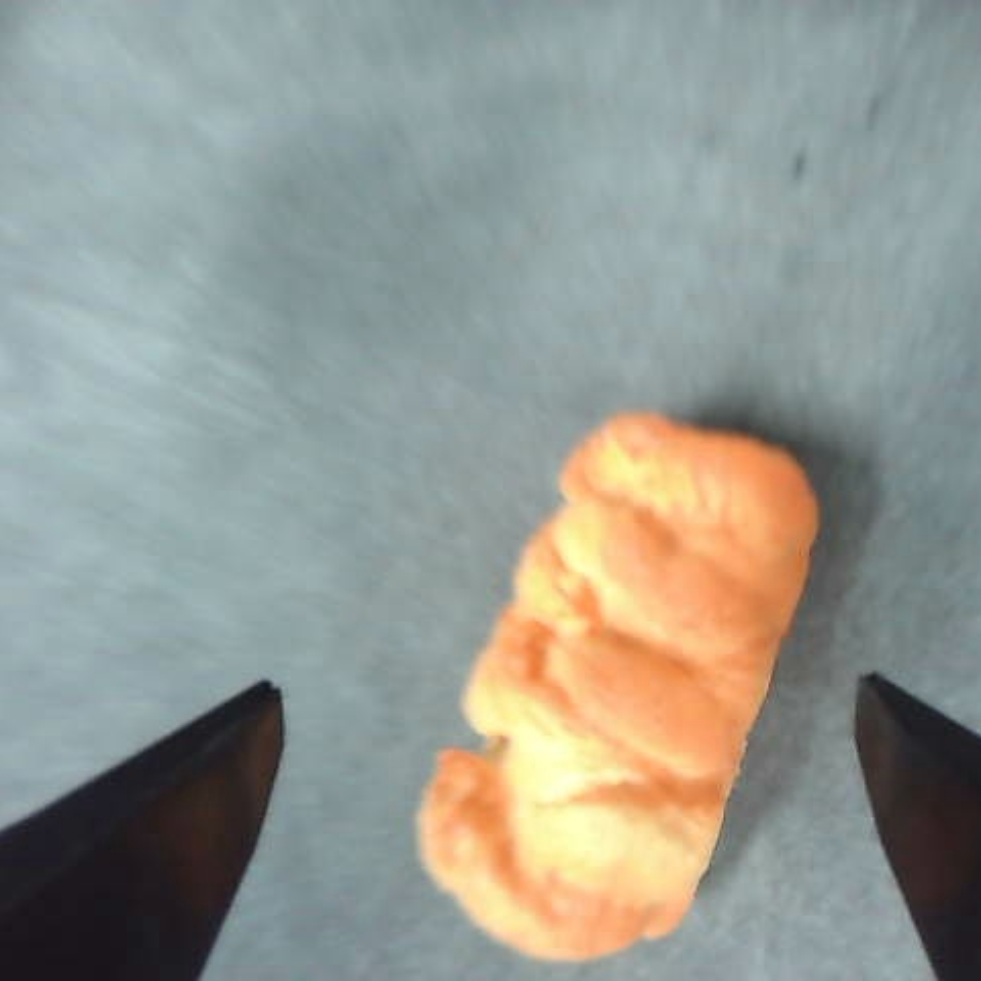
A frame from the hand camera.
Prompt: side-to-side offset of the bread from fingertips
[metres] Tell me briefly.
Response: 0.010 m to the right to line up with the bread.

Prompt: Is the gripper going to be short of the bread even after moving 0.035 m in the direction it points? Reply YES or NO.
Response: YES

